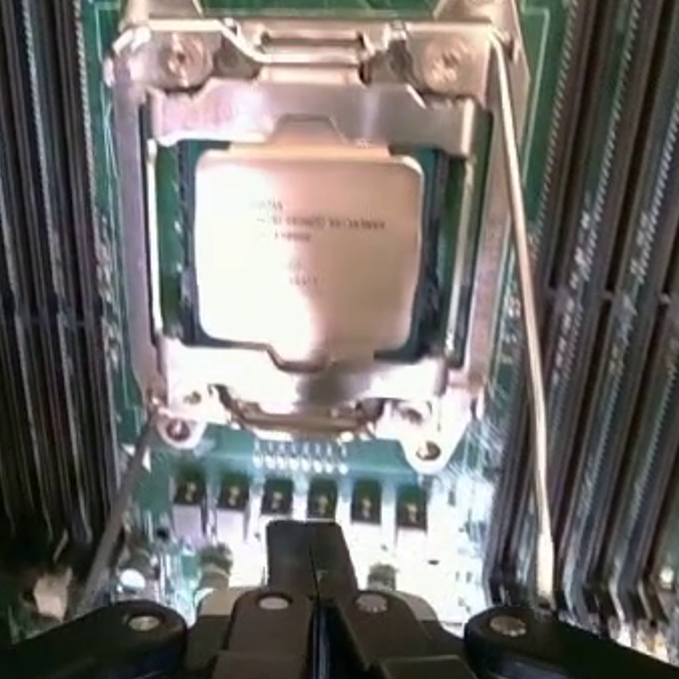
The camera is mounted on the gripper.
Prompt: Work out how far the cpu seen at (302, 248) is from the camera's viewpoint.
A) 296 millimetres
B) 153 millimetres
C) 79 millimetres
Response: B

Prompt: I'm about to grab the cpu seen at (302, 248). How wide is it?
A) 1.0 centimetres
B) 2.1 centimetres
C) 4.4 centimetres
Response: C

